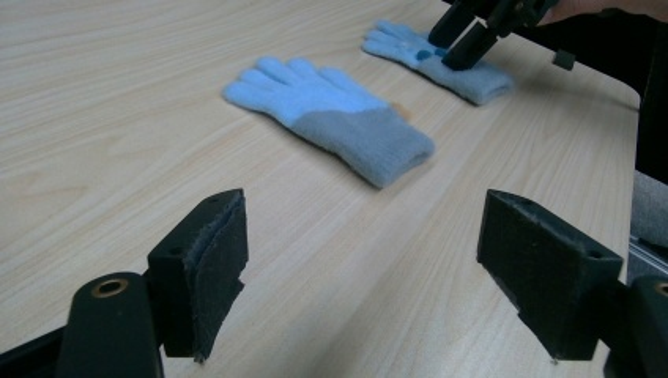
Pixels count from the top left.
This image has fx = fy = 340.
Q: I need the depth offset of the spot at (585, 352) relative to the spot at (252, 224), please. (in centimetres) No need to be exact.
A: -9 centimeters
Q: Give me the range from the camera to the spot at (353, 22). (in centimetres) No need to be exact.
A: 34 centimeters
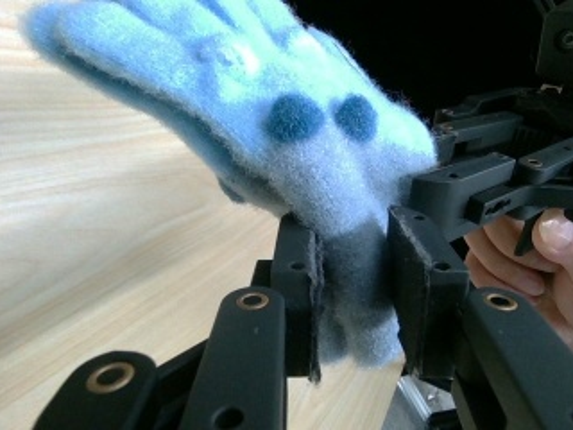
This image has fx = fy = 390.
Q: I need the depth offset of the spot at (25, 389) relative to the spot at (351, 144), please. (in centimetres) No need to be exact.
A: 8 centimeters
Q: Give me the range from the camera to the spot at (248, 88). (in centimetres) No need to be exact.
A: 8 centimeters
